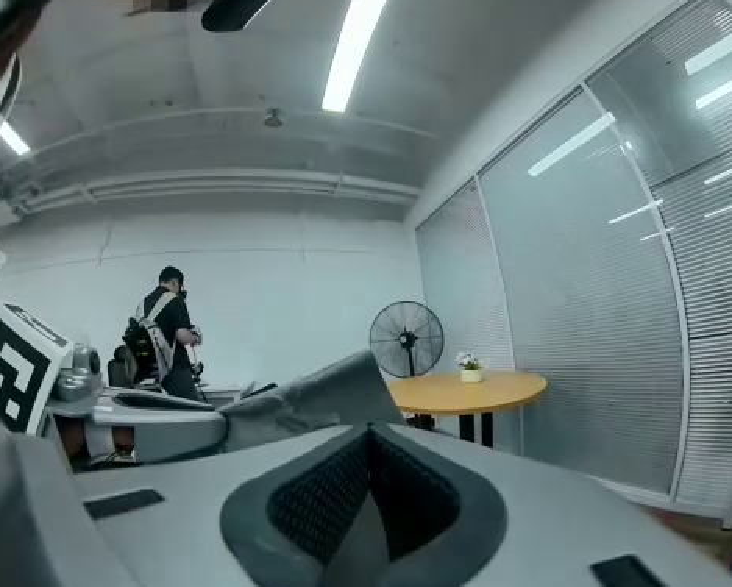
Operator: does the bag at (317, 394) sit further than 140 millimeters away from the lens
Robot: Yes
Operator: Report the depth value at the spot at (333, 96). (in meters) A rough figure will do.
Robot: 1.54 meters
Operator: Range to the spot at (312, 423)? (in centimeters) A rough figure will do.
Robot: 17 centimeters
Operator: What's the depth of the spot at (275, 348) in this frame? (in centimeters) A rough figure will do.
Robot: 238 centimeters
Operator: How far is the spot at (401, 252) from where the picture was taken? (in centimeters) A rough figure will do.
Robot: 304 centimeters
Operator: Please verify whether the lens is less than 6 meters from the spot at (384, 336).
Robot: Yes
